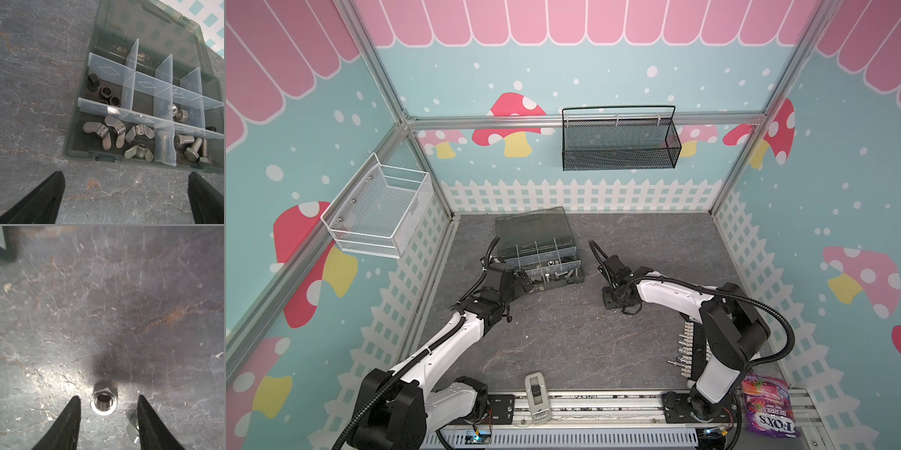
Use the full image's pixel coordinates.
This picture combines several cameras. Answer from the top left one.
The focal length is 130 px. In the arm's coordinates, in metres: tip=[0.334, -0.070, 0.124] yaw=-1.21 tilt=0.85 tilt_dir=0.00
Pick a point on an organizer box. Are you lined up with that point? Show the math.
Organizer box: at (67, 147)
Going straight down, the gripper lands at: (95, 165)
Offset right in the image ≈ -0.043 m
Offset up in the image ≈ 0.024 m
Image right, in the arm's axes = (cos(yaw), sin(yaw)) = (cos(-1.21), sin(-1.21)) = (0.353, -0.936)
Image up, in the arm's axes = (-sin(yaw), cos(yaw)) = (0.936, 0.353)
Move = offset right × image right + offset up × image up = -0.043 × (0.353, -0.936) + 0.024 × (0.936, 0.353) = (0.007, 0.049) m
New position = tip + move = (0.334, -0.070) + (0.007, 0.049) = (0.341, -0.021) m
Distance to move = √(0.007² + 0.049²) = 0.049 m
Lined up (within 0.02 m)? 0.049 ≥ 0.02, so no
